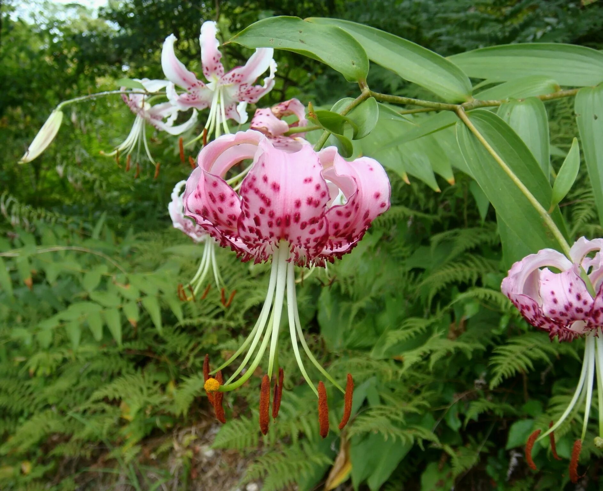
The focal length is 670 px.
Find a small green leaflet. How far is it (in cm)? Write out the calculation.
Position in the image: (566, 175)
Endpoints: (550, 212), (577, 138)
Span in pixels = √((577 - 550)² + (212 - 138)²) = 79 px
Physical span ≈ 3.3 cm
Distance from the camera = focal length × physical span / span in pixels = 670 × 3.3 / 79 = 28.0 cm
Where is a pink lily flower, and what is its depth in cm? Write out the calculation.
Position in the image: (285, 229)
Endpoints: (265, 429), (285, 149)
Span in pixels = √((285 - 265)² + (429 - 149)²) = 281 px
Physical span ≈ 11.0 cm
Distance from the camera = focal length × physical span / span in pixels = 670 × 11.0 / 281 = 26.2 cm
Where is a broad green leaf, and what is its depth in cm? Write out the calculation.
Position in the image: (408, 59)
Endpoints: (312, 17), (470, 92)
Span in pixels = √((470 - 312)² + (92 - 17)²) = 175 px
Physical span ≈ 8.5 cm
Distance from the camera = focal length × physical span / span in pixels = 670 × 8.5 / 175 = 32.5 cm
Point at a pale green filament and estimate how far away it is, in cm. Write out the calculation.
Position in the image: (293, 324)
Endpoints: (289, 263), (317, 396)
Span in pixels = √((317 - 289)² + (396 - 263)²) = 136 px
Physical span ≈ 6.0 cm
Distance from the camera = focal length × physical span / span in pixels = 670 × 6.0 / 136 = 29.6 cm
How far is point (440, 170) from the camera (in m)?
0.437
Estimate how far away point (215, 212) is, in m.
0.270
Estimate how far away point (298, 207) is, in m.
0.250
